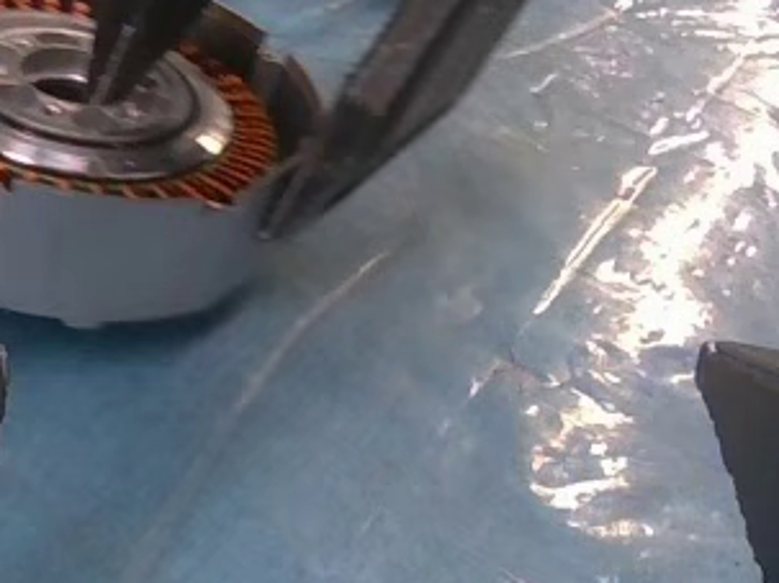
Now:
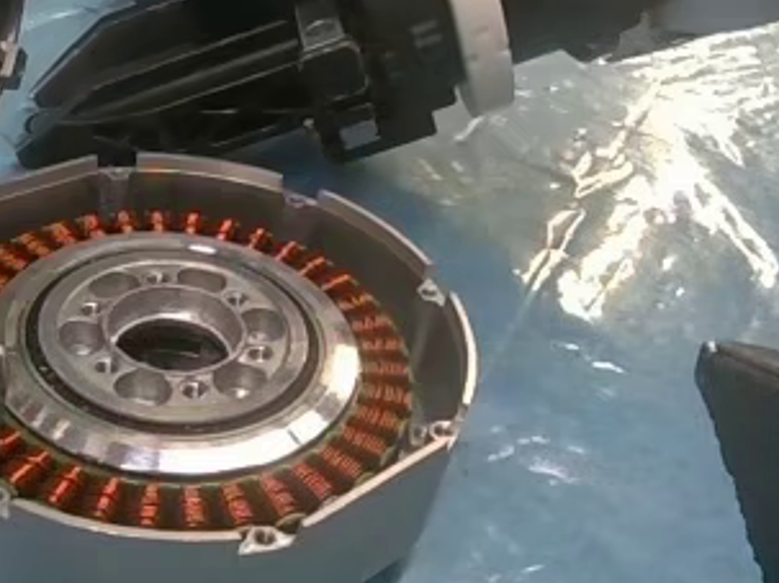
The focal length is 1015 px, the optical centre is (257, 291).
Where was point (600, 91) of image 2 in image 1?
[681, 59]
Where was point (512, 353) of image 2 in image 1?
[574, 289]
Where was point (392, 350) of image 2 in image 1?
moved
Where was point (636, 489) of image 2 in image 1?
[693, 426]
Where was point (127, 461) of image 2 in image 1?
moved
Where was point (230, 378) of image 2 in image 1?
moved
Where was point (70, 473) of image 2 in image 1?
moved
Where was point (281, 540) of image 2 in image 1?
moved
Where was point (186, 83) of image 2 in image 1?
moved
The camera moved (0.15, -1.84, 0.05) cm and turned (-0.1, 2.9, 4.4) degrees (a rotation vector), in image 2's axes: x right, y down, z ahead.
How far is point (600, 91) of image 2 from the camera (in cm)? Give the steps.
Match in image 1: (681, 59)
Lens distortion: small
Corrected for the turn = (681, 59) rotated by (0.1, -2.9, -4.4) degrees = (603, 32)
Disparity in y = 32 - 91 = -59 px
Pixels from centre = 32 - 291 = -259 px
Depth = (focal length * move down - pixels from centre * move ahead) / disparity = (1015 * (-1.84) - (-259) * 0.05) / (-59) = (-1867.6 - (-12.95)) / (-59) = -1854.65 / (-59) = 31.4 cm
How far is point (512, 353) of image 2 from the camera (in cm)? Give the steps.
Match in image 1: (574, 289)
Lens distortion: small
Corrected for the turn = (574, 289) rotated by (0.1, -2.9, -4.4) degrees = (517, 265)
Disparity in y = 265 - 353 = -88 px
Pixels from centre = 265 - 291 = -26 px
Depth = (focal length * move down - pixels from centre * move ahead) / disparity = (1015 * (-1.84) - (-26) * 0.05) / (-88) = (-1867.6 - (-1.3)) / (-88) = -1866.3 / (-88) = 21.2 cm
